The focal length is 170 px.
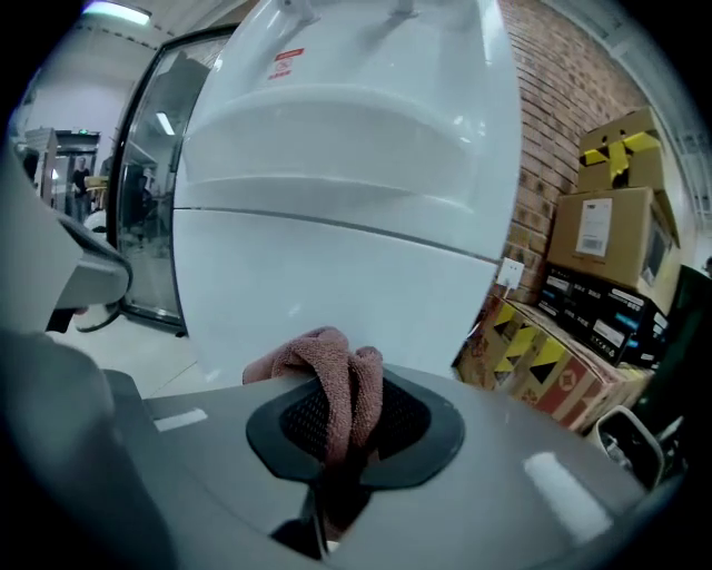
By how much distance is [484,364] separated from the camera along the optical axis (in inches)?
15.37

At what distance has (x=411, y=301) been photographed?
0.095m

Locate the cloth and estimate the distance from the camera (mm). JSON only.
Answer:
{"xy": [334, 384], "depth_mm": 68}

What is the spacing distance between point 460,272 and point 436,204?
3.9 cm

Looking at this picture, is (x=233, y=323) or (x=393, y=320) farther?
(x=233, y=323)

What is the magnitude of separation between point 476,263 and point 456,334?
0.152 ft

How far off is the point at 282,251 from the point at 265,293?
0.035m

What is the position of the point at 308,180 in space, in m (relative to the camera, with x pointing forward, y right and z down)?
(0.083, -0.027, -0.055)

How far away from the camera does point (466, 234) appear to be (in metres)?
0.079

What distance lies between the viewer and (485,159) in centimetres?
6.5

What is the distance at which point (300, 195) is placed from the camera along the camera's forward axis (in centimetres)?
8.7

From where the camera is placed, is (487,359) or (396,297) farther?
(487,359)

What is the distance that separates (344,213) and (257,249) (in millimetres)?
65

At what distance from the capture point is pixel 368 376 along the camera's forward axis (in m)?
0.075

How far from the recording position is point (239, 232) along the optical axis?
10.2 cm

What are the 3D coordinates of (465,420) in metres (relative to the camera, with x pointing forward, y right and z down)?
(0.044, 0.038, 0.050)

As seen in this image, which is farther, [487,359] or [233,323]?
[487,359]

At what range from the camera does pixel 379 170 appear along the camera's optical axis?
7.5cm
